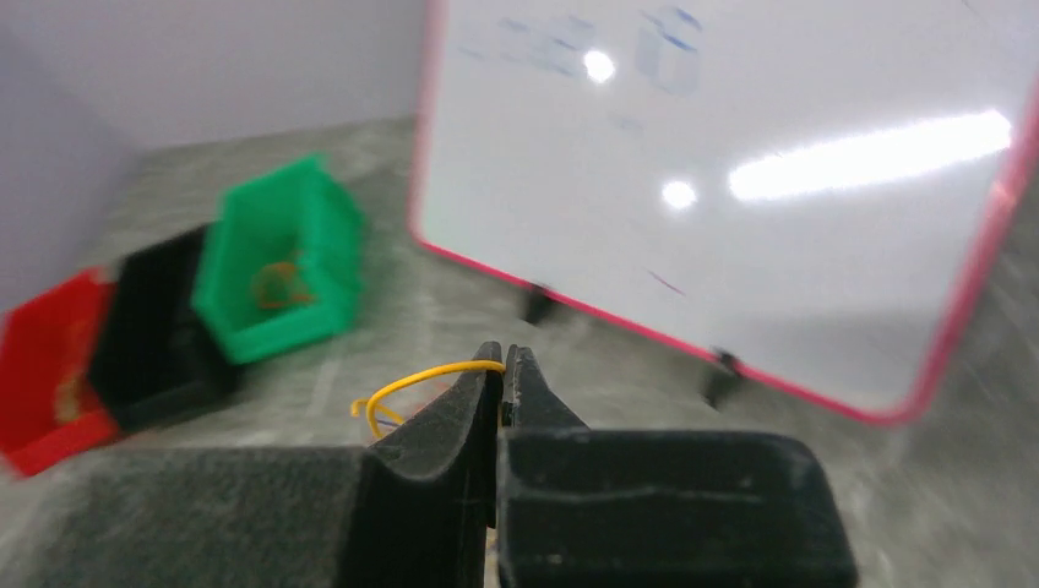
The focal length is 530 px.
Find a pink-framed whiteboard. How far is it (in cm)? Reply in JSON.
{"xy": [735, 184], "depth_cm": 32.2}
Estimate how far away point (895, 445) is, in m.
0.319
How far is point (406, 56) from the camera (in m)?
0.576
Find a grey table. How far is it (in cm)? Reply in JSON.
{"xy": [613, 355], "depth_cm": 40.6}
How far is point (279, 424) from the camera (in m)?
0.475
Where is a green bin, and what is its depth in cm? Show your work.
Position in the image: (288, 325)
Opposite edges: (189, 302), (365, 227)
Apparent size = sqrt((365 - 189)**2 + (302 - 227)**2) = 191 px
Physical size ~ 17.6 cm
Depth = focal length * physical size / apparent size = 530 * 17.6 / 191 = 48.8 cm
